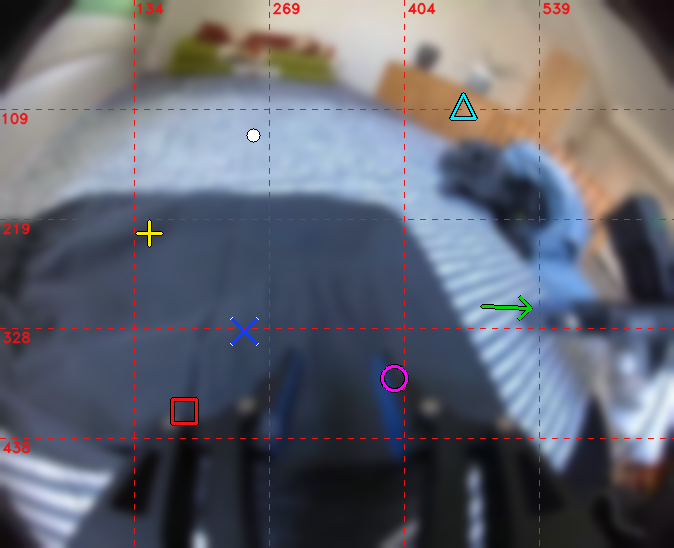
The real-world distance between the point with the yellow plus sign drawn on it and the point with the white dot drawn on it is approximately 28.8 cm.
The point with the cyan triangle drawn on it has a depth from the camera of 83.6 cm.
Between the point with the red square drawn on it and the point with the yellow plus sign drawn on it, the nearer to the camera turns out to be the point with the red square drawn on it.
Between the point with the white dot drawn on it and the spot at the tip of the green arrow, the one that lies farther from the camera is the point with the white dot drawn on it.
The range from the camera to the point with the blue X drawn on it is 16.1 cm.
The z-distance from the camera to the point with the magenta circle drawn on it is 9.2 cm.
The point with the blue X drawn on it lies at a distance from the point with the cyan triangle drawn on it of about 120.5 cm.
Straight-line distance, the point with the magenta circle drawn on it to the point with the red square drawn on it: 11.9 cm.
